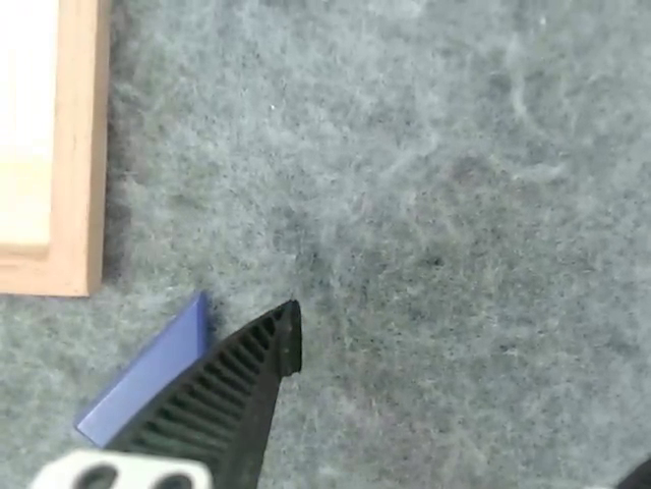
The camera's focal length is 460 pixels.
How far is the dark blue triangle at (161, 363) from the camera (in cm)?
12.6
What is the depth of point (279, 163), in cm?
13.6
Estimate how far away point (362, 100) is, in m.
0.136
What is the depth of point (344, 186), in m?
0.137
